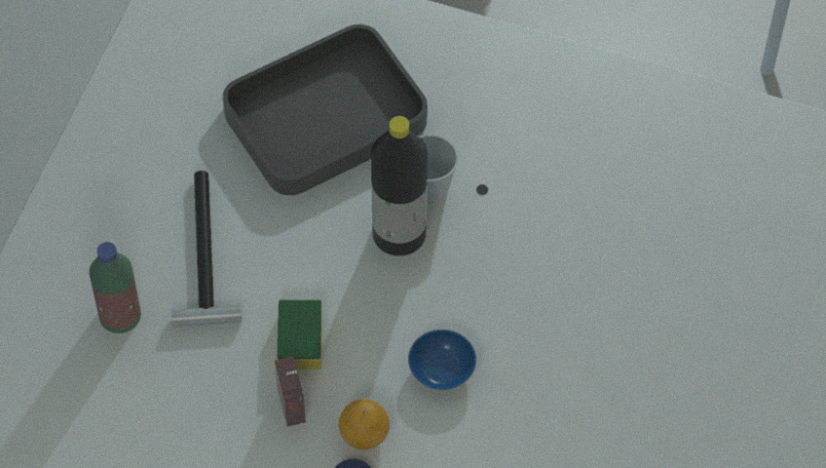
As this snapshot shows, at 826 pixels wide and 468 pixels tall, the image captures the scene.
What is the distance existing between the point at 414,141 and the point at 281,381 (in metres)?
0.42

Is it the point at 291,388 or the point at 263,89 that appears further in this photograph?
the point at 263,89

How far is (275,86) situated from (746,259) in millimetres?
845

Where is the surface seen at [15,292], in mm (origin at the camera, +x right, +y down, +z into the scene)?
(-638, 93, 3644)

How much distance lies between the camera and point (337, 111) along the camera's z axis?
3.83 meters

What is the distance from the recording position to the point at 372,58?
3.89 m

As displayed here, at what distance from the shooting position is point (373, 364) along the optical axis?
11.741 feet

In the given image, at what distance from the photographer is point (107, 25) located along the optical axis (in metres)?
4.75

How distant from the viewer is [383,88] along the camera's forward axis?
12.652 feet

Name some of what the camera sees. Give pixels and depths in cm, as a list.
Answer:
- bowl (441, 359): 357.9 cm
- box (289, 391): 345.1 cm

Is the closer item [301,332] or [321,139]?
[301,332]

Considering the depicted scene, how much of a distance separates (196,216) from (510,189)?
20.43 inches

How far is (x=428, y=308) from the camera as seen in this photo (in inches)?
143.01

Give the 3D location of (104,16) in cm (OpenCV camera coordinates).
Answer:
(-64.6, -45.6, 476.7)

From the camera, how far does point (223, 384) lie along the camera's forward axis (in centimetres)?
355.8

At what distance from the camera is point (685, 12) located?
15.686 feet

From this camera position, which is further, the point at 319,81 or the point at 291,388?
the point at 319,81

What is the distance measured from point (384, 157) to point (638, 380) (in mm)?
535
